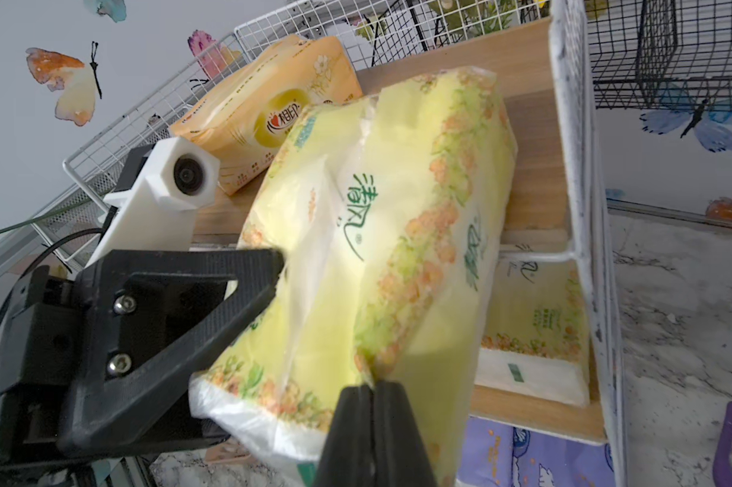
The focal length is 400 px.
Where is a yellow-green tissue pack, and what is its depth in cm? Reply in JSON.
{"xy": [392, 233], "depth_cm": 11.7}
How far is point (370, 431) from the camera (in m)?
0.078
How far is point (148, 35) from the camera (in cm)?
65.4
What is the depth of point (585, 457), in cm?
38.3
